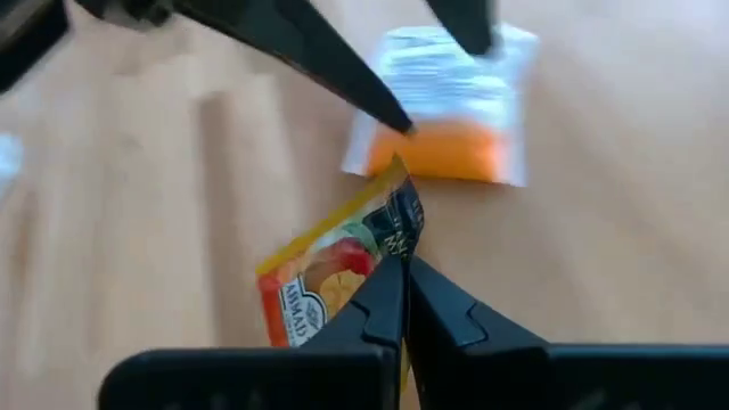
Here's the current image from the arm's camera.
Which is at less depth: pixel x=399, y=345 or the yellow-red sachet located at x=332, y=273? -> pixel x=399, y=345
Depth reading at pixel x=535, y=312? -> 118 mm
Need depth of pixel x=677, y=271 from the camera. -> 113 mm
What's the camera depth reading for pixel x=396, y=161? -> 140 mm
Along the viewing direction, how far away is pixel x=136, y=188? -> 186 mm
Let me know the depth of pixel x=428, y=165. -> 139 mm
